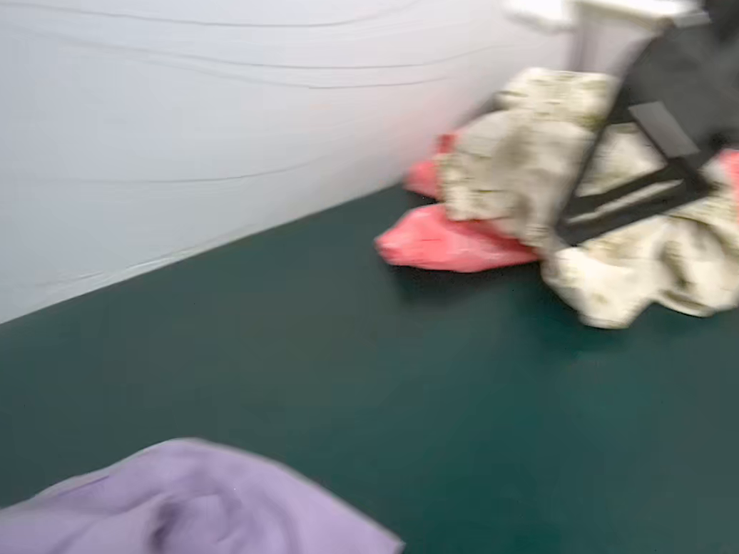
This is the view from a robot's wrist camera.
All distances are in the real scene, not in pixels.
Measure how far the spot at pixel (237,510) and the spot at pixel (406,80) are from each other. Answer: roughly 20.5 in
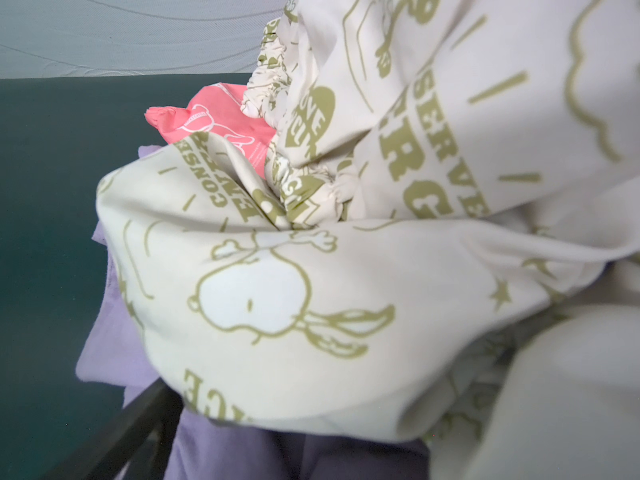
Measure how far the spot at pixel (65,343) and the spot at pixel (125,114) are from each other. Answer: roughly 11.0 in
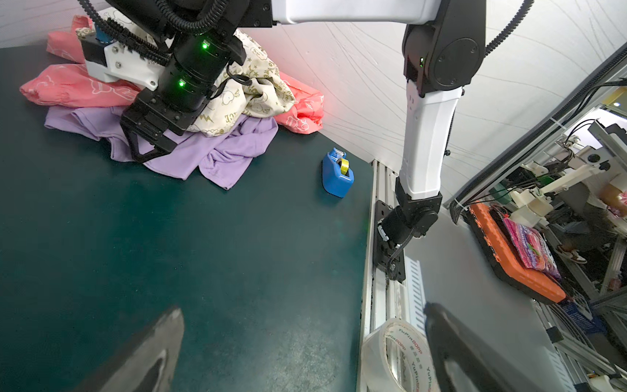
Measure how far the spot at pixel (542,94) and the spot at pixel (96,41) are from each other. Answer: roughly 37.2 in
